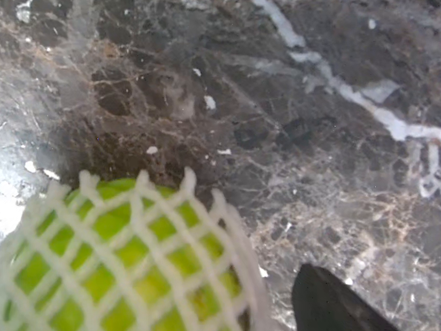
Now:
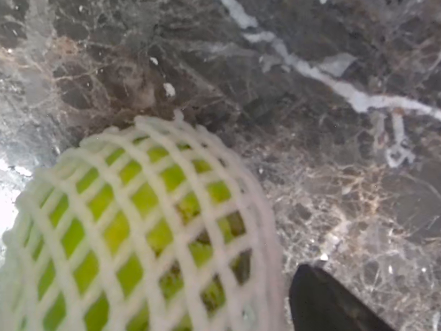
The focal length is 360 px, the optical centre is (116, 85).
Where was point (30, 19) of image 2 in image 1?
[72, 18]
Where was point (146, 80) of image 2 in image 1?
[187, 91]
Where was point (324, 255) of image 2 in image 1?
[349, 279]
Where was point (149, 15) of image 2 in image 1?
[196, 25]
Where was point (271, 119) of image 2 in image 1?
[309, 140]
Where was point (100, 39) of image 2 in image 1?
[144, 46]
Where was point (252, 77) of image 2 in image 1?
[294, 97]
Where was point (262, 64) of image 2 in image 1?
[306, 84]
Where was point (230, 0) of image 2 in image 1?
[279, 17]
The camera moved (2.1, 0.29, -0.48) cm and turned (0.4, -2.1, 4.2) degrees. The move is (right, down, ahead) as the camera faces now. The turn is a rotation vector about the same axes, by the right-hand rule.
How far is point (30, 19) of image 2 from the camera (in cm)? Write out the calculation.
Same point in image 1: (72, 18)
Lens distortion: small, but non-square pixels can throw off triangulation
Depth by eye ≈ 14.5 cm
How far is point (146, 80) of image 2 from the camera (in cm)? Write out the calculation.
Same point in image 1: (187, 91)
Lens distortion: small
Corrected for the turn = (187, 91) rotated by (-0.4, 2.1, -4.2) degrees = (201, 88)
Disparity in x = 201 - 146 = 55 px
Pixels from centre = 201 - 116 = 85 px
Depth = (focal length * move right - pixels from centre * move ahead) / disparity = (360 * 2.1 - 85 * (-0.48)) / 55 = (756 - (-40.8)) / 55 = 796.8 / 55 = 14.5 cm
